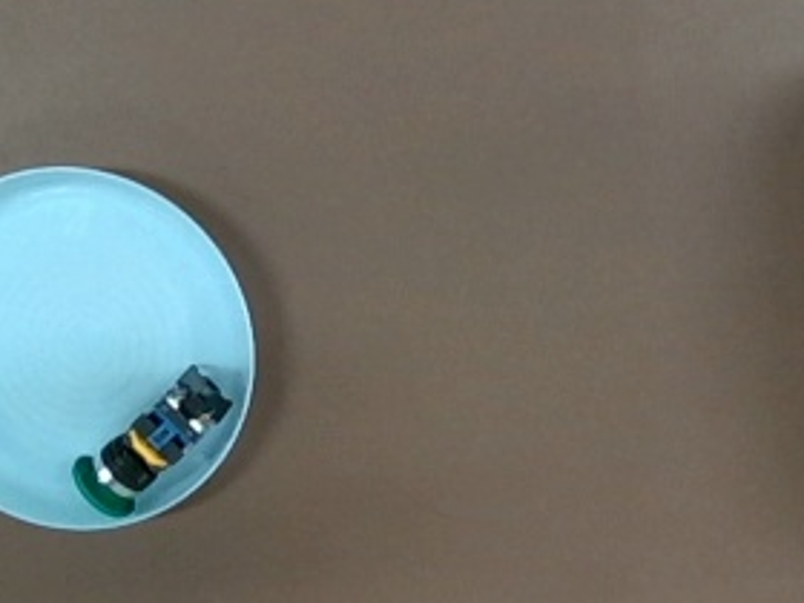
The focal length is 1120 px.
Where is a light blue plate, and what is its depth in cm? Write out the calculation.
Pixel: (64, 294)
Opposite edges: (73, 167), (73, 529)
Size in the image = 529 - 167 = 362 px
Physical size ≈ 18.5 cm
Distance from the camera = focal length * physical size / size in the image = 1120 * 18.5 / 362 = 57.2 cm
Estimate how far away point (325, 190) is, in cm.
55.7
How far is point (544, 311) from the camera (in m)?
0.562
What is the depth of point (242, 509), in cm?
58.3
